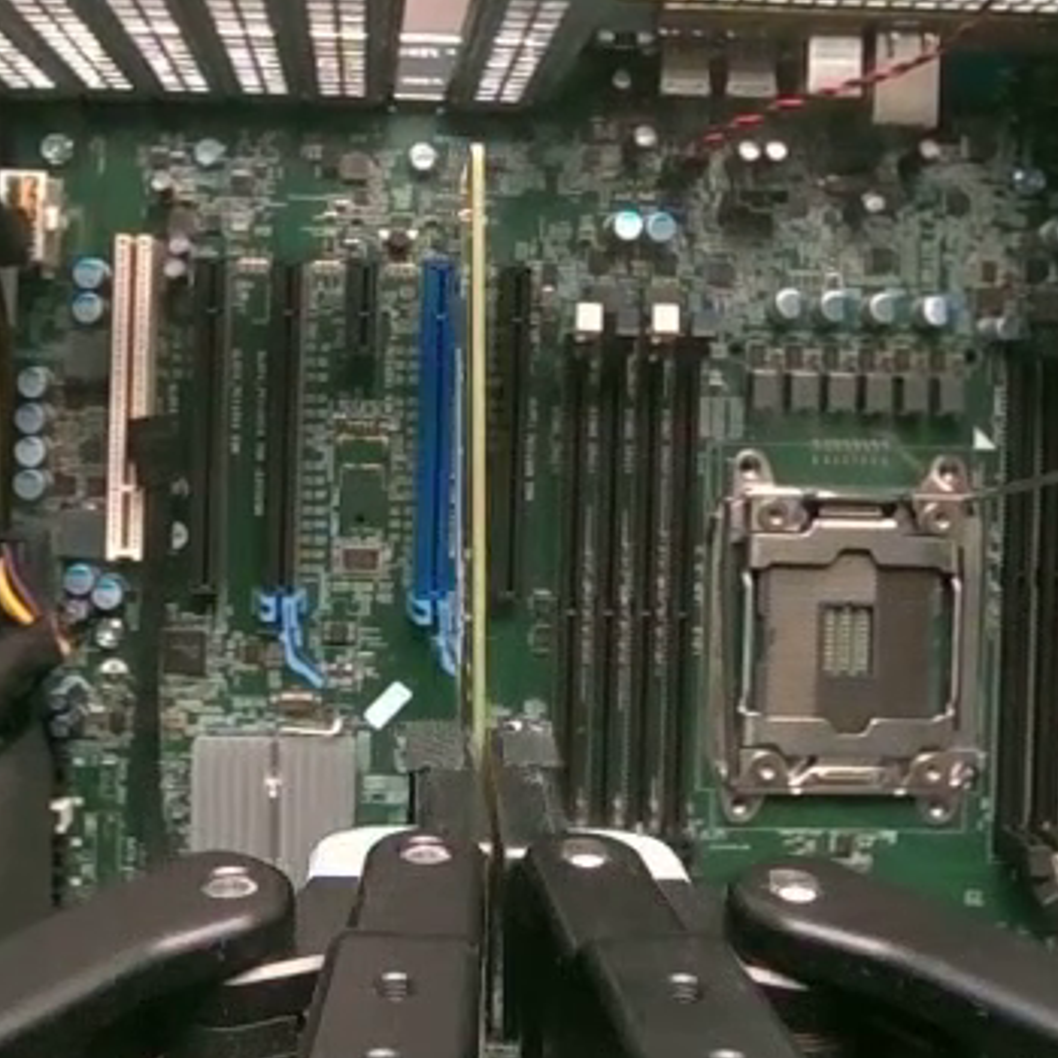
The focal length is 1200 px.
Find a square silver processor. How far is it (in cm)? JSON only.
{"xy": [847, 592], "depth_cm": 32.9}
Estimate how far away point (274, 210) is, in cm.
32.9
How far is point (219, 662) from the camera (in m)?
0.327
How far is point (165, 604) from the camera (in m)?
0.327
